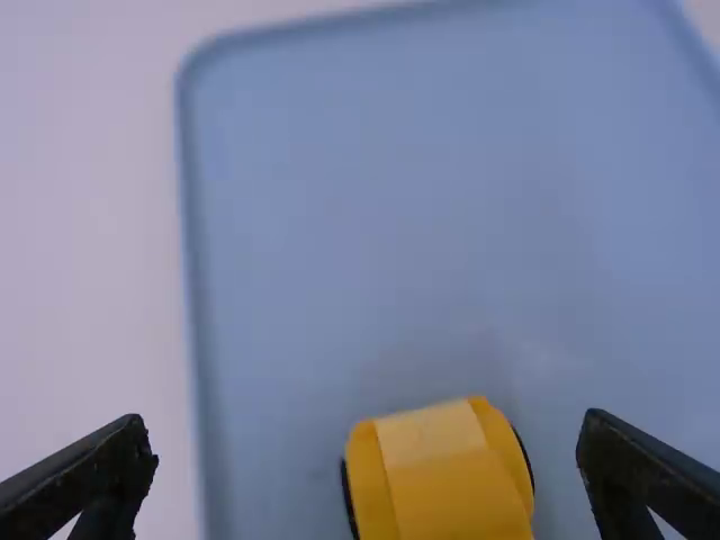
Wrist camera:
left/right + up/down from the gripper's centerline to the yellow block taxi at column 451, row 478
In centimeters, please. For the TCP to aim directly at the yellow block taxi at column 451, row 478, the required in-plane correction is 2.5 centimetres right and 3.4 centimetres down.
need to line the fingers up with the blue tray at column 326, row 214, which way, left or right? In the photo, the blue tray at column 326, row 214 is found to the left of the gripper.
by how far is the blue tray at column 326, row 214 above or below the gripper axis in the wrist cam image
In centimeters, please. According to the wrist camera, the blue tray at column 326, row 214 sits relative to the claw's center line at 0.9 centimetres up.
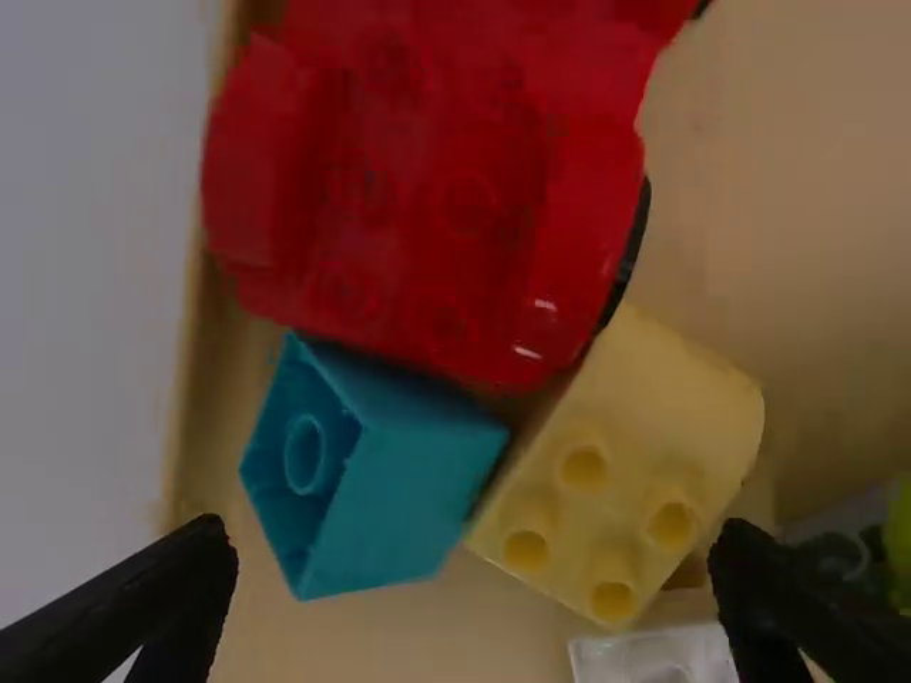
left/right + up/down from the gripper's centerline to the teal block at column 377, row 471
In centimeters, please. For the TCP to aim directly at the teal block at column 377, row 471, the required in-plane correction is 1.4 centimetres left and 1.9 centimetres up.
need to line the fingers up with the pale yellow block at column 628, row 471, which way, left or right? In the photo, the pale yellow block at column 628, row 471 is found to the right of the gripper.
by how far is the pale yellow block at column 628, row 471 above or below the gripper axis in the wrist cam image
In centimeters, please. According to the wrist camera, the pale yellow block at column 628, row 471 sits relative to the claw's center line at 1.5 centimetres up.
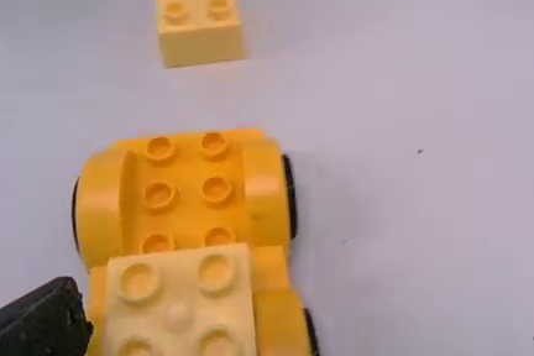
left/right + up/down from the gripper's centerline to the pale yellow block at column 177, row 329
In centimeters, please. For the TCP to aim directly at the pale yellow block at column 177, row 329, the required in-plane correction is 3.1 centimetres left and 1.2 centimetres down.
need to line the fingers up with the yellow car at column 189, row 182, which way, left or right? In the photo, the yellow car at column 189, row 182 is found to the left of the gripper.
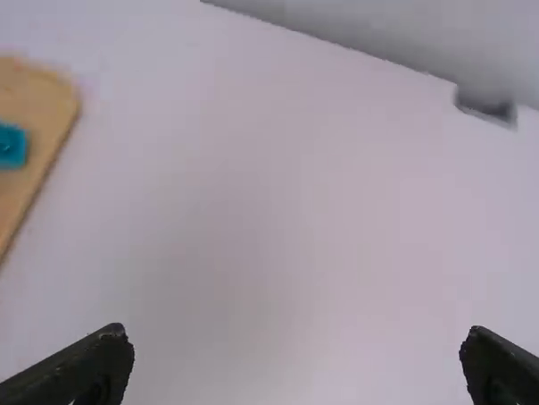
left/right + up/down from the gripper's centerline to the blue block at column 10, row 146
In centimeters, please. For the TCP to aim directly at the blue block at column 10, row 146, the required in-plane correction is 22.5 centimetres left and 0.3 centimetres up.
